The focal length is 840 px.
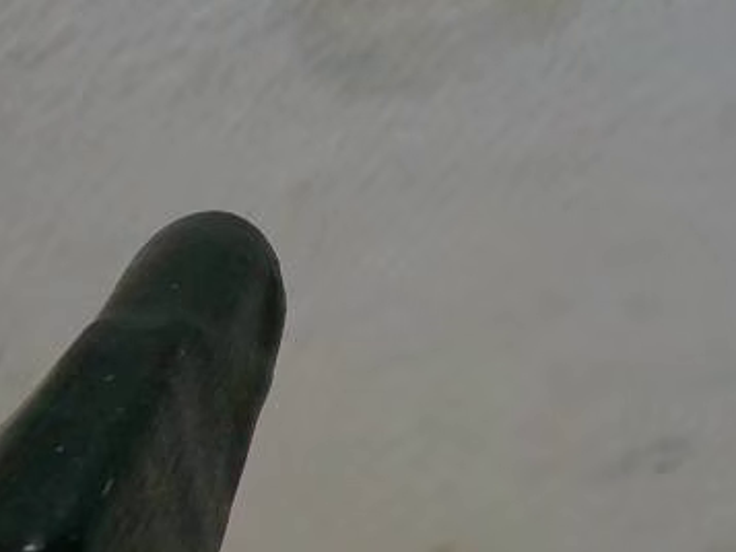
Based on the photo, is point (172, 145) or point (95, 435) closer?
point (95, 435)

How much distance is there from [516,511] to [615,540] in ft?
0.13

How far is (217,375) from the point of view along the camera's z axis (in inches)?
3.26

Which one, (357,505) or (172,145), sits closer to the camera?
(172,145)

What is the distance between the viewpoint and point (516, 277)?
202 millimetres

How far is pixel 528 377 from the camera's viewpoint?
0.22 m

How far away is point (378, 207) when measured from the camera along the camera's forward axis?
0.19m

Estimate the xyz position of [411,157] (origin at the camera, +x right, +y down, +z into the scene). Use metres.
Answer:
(0.010, -0.026, 0.182)

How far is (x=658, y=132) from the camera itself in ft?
0.59

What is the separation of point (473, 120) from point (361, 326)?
0.199ft

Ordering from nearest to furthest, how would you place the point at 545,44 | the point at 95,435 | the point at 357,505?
the point at 95,435, the point at 545,44, the point at 357,505

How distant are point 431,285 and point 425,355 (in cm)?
2.2

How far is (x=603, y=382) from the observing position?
225 millimetres

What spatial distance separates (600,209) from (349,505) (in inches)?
4.56

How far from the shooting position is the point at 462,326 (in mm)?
211

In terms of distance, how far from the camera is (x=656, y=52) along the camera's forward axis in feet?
0.55

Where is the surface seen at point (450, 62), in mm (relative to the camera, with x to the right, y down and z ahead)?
(17, -44, 169)

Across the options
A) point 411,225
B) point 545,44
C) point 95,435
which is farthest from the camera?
point 411,225

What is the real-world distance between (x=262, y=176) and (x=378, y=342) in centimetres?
5.4

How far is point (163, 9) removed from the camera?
0.523 ft

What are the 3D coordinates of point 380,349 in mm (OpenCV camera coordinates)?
(4, 18, 213)

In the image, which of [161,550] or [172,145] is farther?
[172,145]
